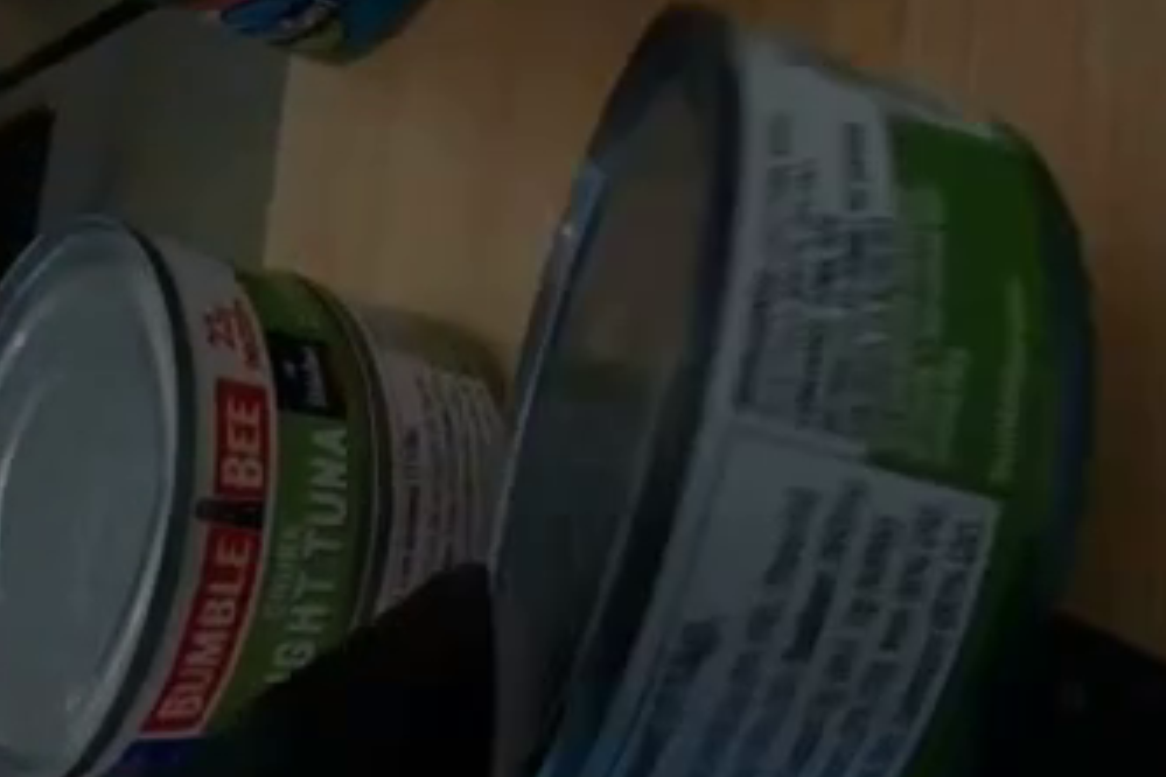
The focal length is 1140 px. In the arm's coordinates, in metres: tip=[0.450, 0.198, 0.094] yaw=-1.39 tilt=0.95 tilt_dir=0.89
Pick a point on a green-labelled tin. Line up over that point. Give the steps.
Green-labelled tin: at (838, 453)
Going straight down, the gripper lands at: (739, 625)
Gap right in the image: about 0.027 m
Gap up in the image: about 0.007 m
Image right, in the arm's axes = (cos(yaw), sin(yaw)) = (cos(-1.39), sin(-1.39)) = (0.180, -0.984)
Image up, in the arm's axes = (-sin(yaw), cos(yaw)) = (0.984, 0.180)
Move = gap right * image right + gap up * image up = 0.027 * (0.180, -0.984) + 0.007 * (0.984, 0.180) = (0.012, -0.025) m
Goal = tip + move = (0.450, 0.198) + (0.012, -0.025) = (0.462, 0.173) m
Length of the move = sqrt(0.012^2 + (-0.025)^2) = 0.028 m
Lined up before the move (within 0.02 m)? 0.028 >= 0.02, so no
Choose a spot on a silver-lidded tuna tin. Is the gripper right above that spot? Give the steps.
Silver-lidded tuna tin: at (106, 519)
Going straight down, the gripper lands at: (739, 625)
Gap right in the image: about -0.083 m
Gap up in the image: about 0.019 m
Image right, in the arm's axes = (cos(yaw), sin(yaw)) = (cos(-1.39), sin(-1.39)) = (0.180, -0.984)
Image up, in the arm's axes = (-sin(yaw), cos(yaw)) = (0.984, 0.180)
Move = gap right * image right + gap up * image up = -0.083 * (0.180, -0.984) + 0.019 * (0.984, 0.180) = (0.004, 0.085) m
Goal = tip + move = (0.450, 0.198) + (0.004, 0.085) = (0.454, 0.283) m
Length of the move = sqrt(0.004^2 + 0.085^2) = 0.085 m
Lined up (within 0.02 m)? 0.085 >= 0.02, so no
